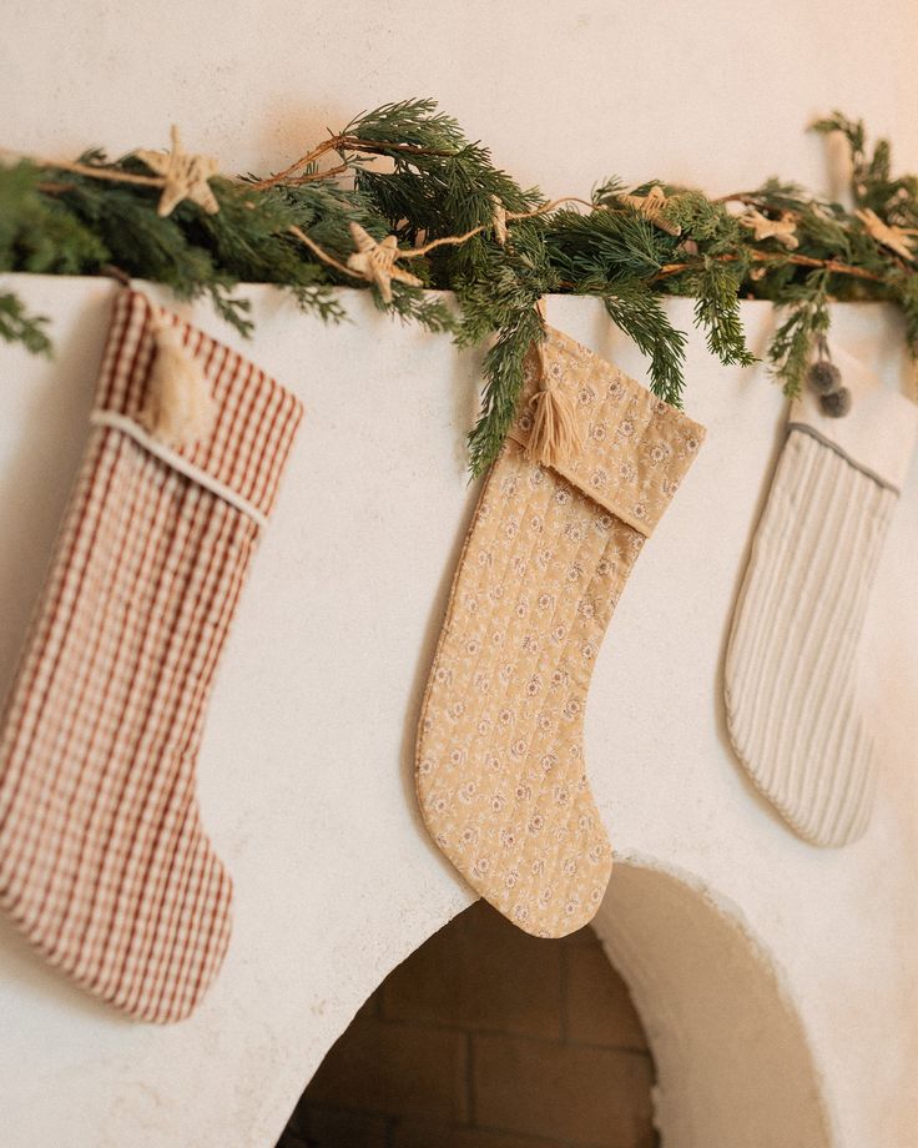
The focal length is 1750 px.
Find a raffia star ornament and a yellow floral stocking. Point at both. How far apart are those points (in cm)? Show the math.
Raffia star ornament: at (182, 176), depth ~ 114.7 cm
Yellow floral stocking: at (541, 642), depth ~ 140.7 cm
Gap across the image ~ 40.0 cm
Depth gap = 140.7 - 114.7 = 26.0 cm
Straight-line distance = sqrt(gap across the image**2 + depth gap**2) = sqrt(40.0**2 + 26.0**2) = 47.7 cm
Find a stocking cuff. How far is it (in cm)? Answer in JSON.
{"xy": [233, 397], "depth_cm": 116.6}
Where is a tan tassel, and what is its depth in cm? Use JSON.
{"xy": [551, 423], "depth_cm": 133.9}
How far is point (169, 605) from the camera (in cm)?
117.1
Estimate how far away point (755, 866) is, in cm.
159.4
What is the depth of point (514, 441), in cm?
136.3
